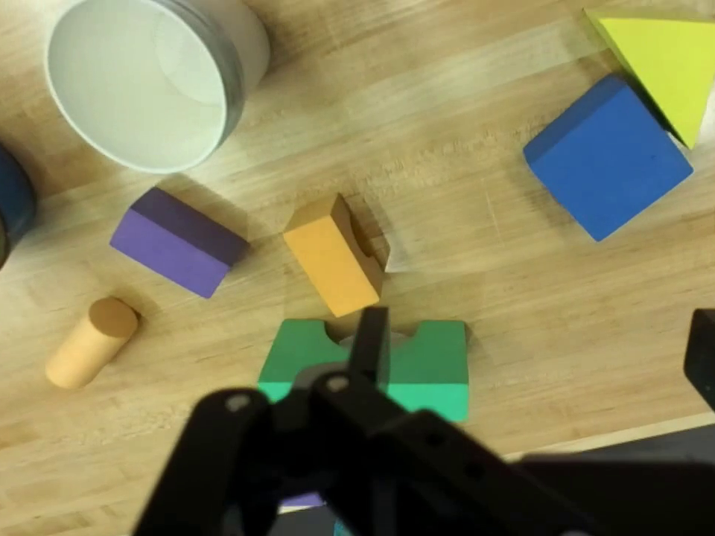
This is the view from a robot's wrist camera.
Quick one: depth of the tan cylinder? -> 43 cm
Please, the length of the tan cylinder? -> 9 cm
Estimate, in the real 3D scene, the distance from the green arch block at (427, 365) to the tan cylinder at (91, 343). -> 26 cm
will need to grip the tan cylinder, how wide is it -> 4 cm
